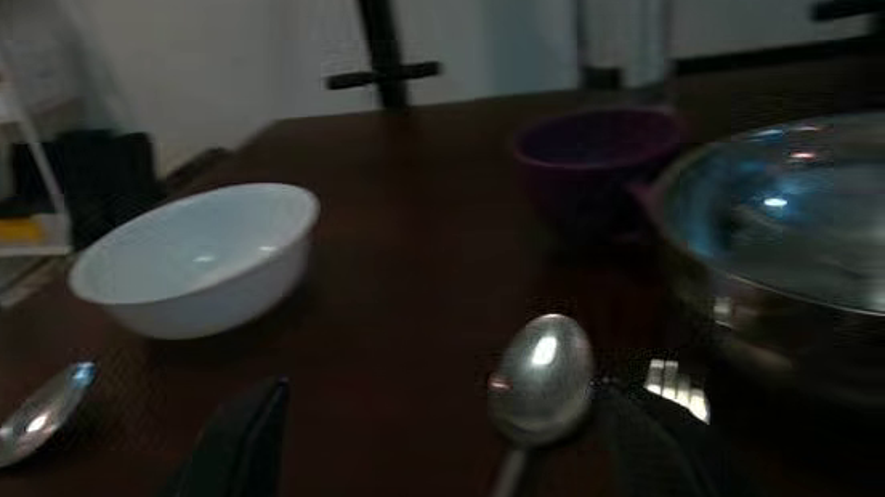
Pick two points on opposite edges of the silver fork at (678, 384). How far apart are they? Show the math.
True size: about 2.8 cm
Endpoints: (648, 368), (707, 401)
Apparent size = sqrt((707 - 648)^2 + (401 - 368)^2) = 68 px
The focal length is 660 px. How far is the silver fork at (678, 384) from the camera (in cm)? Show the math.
Depth = focal length * true size / apparent size = 660 * 2.8 / 68 = 27.2 cm
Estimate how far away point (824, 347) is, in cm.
19.3
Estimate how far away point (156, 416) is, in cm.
34.0
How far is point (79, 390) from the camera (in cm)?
34.7
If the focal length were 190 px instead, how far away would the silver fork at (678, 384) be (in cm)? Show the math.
Depth = focal length * true size / apparent size = 190 * 2.8 / 68 = 7.8 cm
